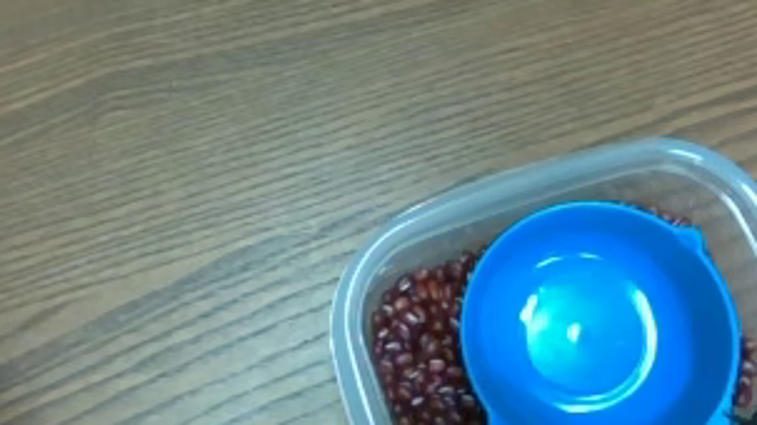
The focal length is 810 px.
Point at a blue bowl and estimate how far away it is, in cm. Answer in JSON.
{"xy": [600, 333], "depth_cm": 29.2}
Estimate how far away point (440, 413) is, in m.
0.298
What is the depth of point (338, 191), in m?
0.366
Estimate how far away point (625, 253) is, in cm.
28.8
